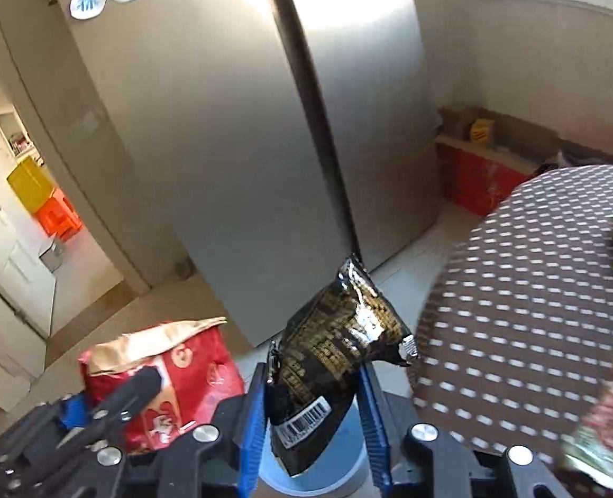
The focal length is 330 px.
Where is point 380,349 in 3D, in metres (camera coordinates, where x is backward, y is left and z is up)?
(-0.114, -0.027, -0.037)

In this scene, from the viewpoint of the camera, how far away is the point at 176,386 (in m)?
0.171

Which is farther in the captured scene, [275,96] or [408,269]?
[408,269]

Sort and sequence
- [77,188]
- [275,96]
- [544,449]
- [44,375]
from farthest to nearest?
1. [44,375]
2. [77,188]
3. [275,96]
4. [544,449]

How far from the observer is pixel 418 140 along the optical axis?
1.026 meters

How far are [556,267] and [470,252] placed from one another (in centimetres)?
6.7

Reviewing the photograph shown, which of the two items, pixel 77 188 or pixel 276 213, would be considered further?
pixel 77 188

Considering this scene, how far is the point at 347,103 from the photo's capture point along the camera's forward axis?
0.812 m

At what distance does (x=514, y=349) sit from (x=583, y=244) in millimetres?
120

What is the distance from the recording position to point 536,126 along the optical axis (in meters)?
0.987

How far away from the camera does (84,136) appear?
1044mm

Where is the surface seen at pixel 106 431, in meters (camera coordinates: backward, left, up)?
(-0.105, 0.089, -0.076)

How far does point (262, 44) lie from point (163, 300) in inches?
47.11

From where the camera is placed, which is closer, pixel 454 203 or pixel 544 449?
pixel 544 449

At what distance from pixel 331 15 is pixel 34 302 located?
227.2 centimetres

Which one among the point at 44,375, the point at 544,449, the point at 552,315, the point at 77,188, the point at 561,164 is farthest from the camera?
the point at 44,375

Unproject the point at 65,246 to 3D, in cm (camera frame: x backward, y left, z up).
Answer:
(-253.2, 234.0, 10.3)

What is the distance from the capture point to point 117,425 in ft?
0.375

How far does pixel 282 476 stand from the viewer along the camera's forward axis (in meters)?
0.606

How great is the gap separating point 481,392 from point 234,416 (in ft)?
0.405

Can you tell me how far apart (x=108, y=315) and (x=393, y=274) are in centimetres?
143.8

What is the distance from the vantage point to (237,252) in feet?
2.791

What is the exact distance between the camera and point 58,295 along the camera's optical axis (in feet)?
6.202
